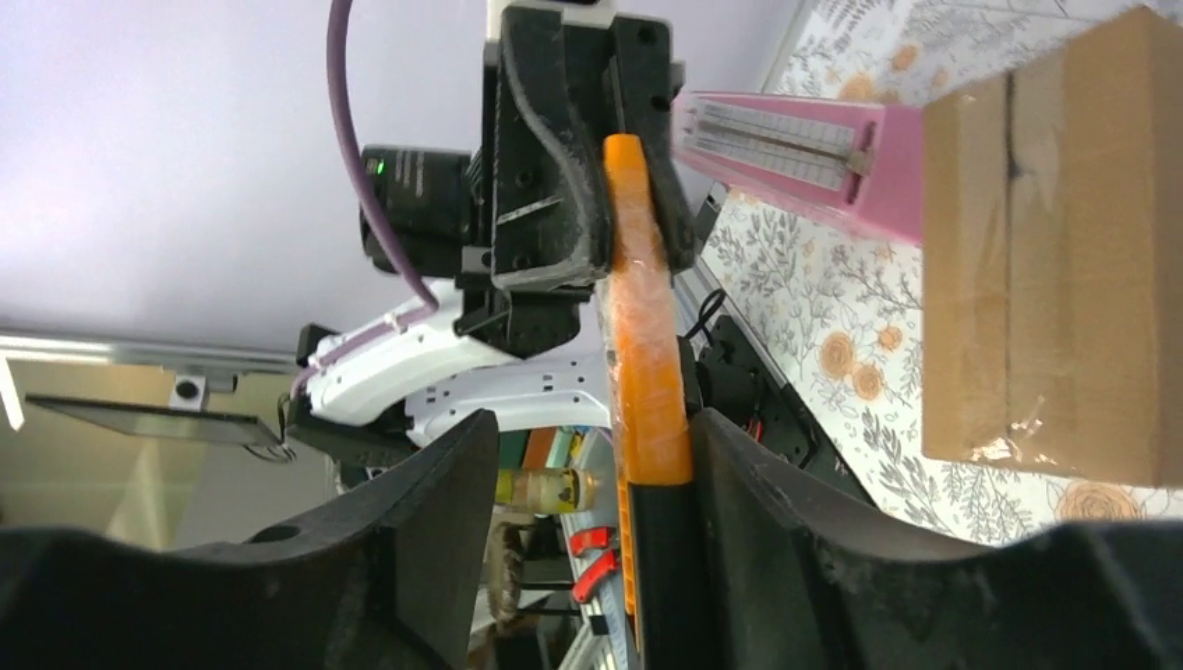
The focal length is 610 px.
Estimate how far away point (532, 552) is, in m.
2.264
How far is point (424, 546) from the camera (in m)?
0.089
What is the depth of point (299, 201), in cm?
69.8
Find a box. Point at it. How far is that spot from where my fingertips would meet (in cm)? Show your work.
Where the fingertips would meet: pixel (593, 416), depth ≈ 14.9 cm
Box: pixel (1053, 140), depth ≈ 24.4 cm
Ahead = object depth - fingertip depth = 24.4 - 14.9 = 9.5 cm
Right of the fingertips ≈ 18.8 cm
Down from the fingertips ≈ -10.1 cm
Distance = √(ahead² + right² + down²) = √(9.5² + 18.8² + (-10.1)²) = 23.4 cm
